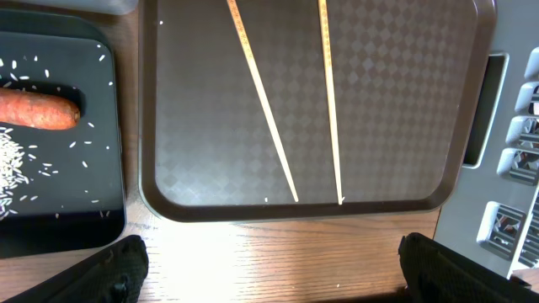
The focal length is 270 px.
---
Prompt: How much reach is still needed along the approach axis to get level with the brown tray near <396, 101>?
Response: Roughly 26.2 centimetres

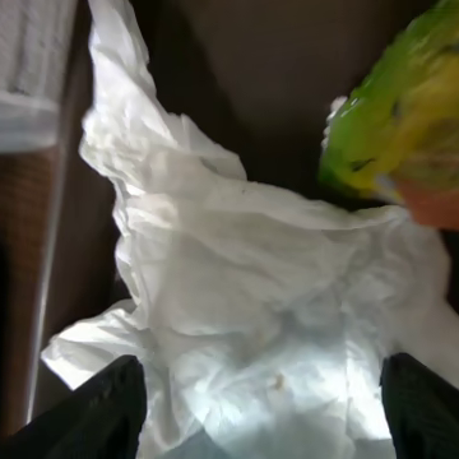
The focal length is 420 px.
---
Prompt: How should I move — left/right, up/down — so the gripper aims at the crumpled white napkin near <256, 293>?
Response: 0.0 centimetres right and 1.8 centimetres up

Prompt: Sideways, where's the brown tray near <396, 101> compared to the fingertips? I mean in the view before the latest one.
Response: 15.5 centimetres right

